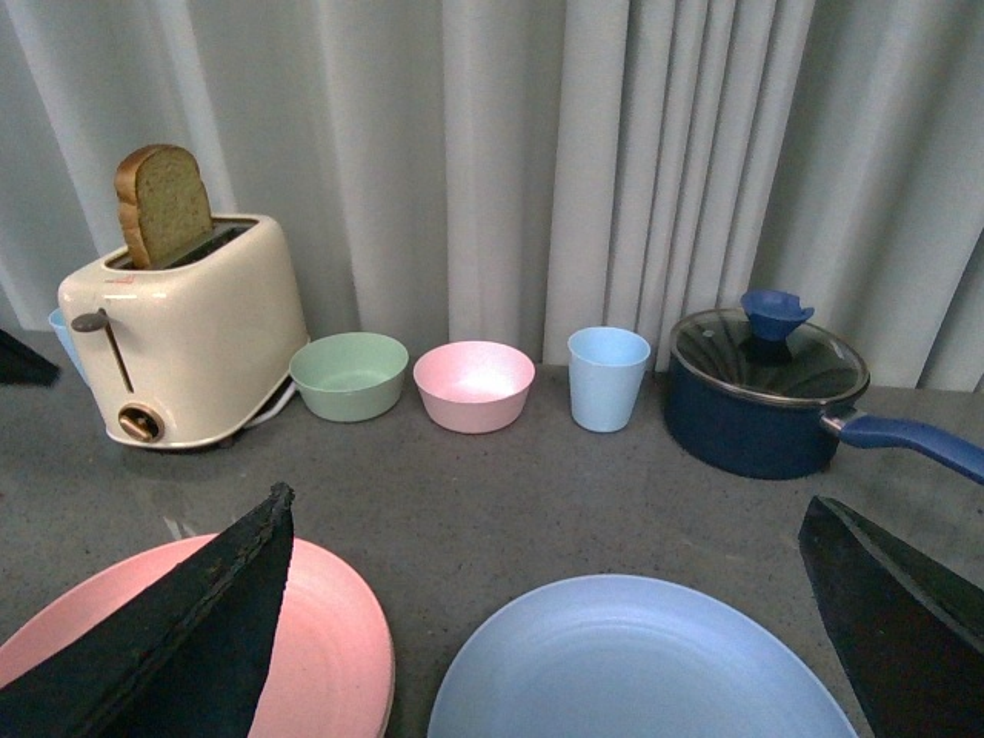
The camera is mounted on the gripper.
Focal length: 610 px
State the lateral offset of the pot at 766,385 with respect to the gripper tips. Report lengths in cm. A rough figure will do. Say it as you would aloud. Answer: right twenty-one centimetres
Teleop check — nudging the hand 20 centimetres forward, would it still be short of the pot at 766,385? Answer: yes
